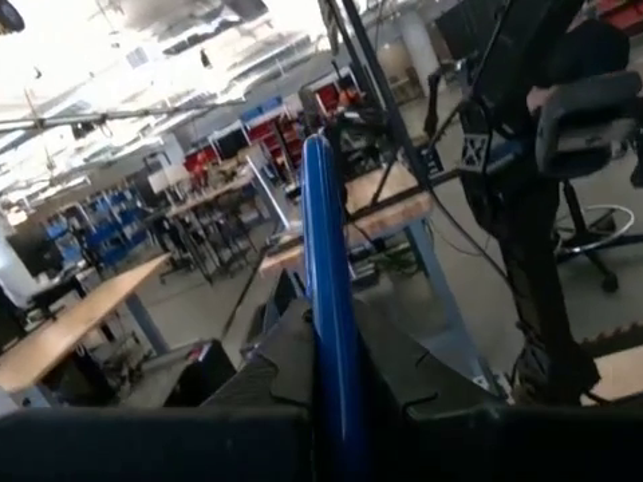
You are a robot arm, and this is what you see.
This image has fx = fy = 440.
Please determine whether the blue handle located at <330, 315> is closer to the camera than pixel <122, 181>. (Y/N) Y.
